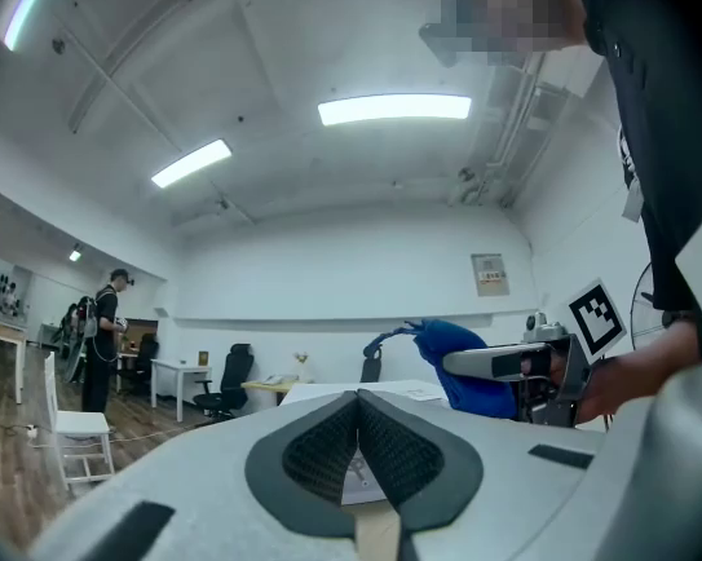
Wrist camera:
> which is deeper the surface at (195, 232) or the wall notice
The surface at (195, 232).
